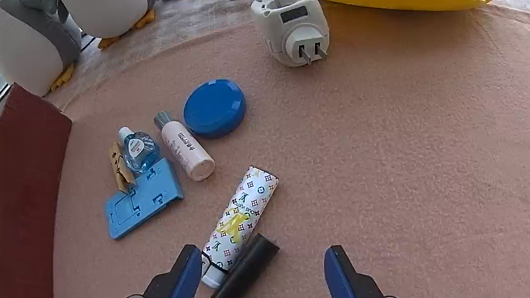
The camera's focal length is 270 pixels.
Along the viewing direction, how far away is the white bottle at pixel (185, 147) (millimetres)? About 182 mm
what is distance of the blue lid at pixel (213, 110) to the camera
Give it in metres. About 0.195 m
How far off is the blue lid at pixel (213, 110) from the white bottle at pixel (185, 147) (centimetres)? About 3.7 cm
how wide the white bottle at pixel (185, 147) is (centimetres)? About 1.9 cm
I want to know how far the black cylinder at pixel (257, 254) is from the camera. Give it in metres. About 0.151 m
